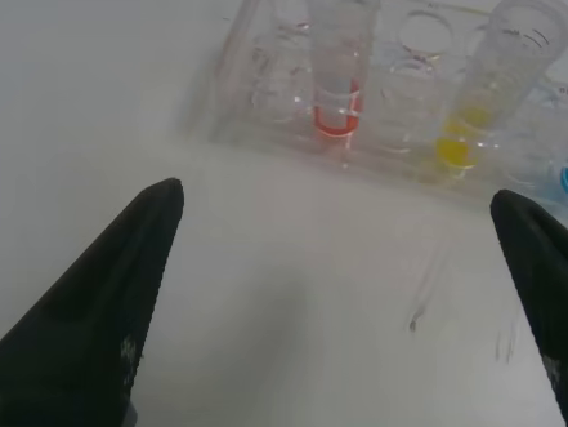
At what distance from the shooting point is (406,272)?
0.246 meters

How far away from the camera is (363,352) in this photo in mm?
232

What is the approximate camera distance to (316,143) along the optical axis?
0.280 metres

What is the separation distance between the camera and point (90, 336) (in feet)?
0.241

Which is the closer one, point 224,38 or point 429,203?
point 429,203

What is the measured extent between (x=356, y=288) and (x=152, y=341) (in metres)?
0.121

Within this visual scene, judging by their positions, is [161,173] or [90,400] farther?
[161,173]

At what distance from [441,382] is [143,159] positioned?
0.753 ft

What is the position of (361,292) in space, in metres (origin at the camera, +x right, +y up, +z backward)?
(0.046, -0.046, -0.244)

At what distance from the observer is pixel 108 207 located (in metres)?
0.274

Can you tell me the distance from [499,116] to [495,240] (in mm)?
79

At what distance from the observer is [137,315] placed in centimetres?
9.1

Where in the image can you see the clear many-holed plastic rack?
[278, 75]

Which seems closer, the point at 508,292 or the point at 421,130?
the point at 508,292

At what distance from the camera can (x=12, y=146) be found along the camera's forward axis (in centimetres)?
29.6

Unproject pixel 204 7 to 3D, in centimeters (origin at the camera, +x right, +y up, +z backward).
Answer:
(-6.2, 16.2, -33.1)

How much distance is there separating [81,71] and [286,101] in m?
0.156

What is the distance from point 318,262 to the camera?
9.91 inches
